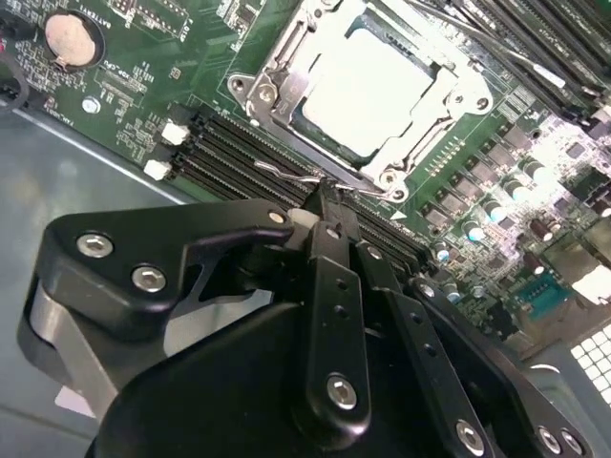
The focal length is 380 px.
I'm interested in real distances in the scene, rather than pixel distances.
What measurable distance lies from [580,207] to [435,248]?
0.076m

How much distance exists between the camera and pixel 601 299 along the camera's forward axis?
0.613 ft

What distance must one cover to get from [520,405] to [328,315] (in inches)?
1.90

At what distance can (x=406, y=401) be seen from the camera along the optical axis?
0.243ft

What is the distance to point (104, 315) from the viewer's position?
0.217ft

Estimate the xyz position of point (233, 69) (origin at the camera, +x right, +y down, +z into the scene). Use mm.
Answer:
(-30, -69, 164)

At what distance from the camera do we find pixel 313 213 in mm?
144

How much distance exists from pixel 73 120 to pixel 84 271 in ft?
0.477

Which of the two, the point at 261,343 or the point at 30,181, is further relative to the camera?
the point at 30,181

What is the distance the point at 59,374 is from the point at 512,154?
19.2cm

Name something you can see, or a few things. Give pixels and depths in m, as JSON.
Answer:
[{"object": "green motherboard", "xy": [144, 106], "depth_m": 0.173}, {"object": "pale beige-silver square cpu", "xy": [377, 91], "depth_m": 0.159}, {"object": "dull silver metal cpu cover", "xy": [277, 91], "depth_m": 0.163}]

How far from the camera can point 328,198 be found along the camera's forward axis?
0.145 meters

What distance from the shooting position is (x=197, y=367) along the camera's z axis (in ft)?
0.205

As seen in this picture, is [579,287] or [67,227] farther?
[579,287]

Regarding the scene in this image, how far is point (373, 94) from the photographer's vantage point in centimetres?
16.0

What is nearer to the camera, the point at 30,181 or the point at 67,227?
the point at 67,227

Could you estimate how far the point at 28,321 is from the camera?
0.247 feet

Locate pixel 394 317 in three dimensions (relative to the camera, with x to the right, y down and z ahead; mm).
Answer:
(22, 22, 91)
